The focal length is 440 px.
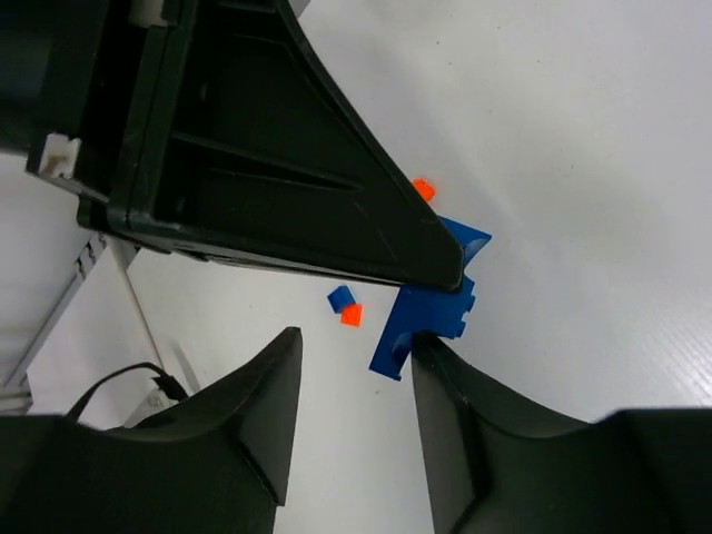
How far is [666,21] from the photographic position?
0.776 feet

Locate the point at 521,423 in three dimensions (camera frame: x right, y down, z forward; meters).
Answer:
(0.025, 0.024, 0.069)

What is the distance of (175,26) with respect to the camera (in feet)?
0.342

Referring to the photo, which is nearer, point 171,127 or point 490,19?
point 171,127

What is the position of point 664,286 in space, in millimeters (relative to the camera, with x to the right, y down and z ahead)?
(158, 7, 227)

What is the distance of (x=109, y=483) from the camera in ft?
0.125

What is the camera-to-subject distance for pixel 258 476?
0.078 meters

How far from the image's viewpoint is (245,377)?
9.8cm

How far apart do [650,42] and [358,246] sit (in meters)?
0.234

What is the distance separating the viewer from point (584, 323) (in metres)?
0.247

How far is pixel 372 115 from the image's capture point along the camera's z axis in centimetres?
33.8

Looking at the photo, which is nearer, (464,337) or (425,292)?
(425,292)

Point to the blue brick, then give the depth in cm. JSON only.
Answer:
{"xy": [428, 314], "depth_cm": 13.1}

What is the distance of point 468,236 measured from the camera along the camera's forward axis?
0.132 meters

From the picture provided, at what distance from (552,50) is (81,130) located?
27.1 cm

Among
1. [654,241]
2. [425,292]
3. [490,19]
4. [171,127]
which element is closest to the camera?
[171,127]

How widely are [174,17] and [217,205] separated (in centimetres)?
4.6

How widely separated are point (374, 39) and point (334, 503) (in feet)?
1.180
